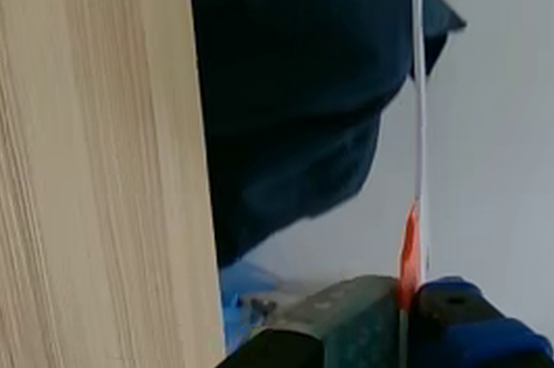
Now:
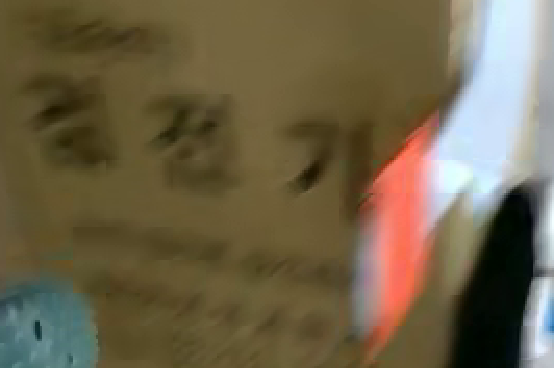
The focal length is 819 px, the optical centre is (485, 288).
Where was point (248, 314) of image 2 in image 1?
out of view
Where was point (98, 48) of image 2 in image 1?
out of view
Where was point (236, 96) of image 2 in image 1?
out of view
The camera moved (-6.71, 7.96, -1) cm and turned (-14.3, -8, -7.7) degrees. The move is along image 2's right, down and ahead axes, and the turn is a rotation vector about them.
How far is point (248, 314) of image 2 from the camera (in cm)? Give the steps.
In image 1: out of view, so can't triangulate
Depth ≈ 19.1 cm
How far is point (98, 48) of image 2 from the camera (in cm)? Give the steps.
In image 1: out of view, so can't triangulate
Depth ≈ 15.8 cm
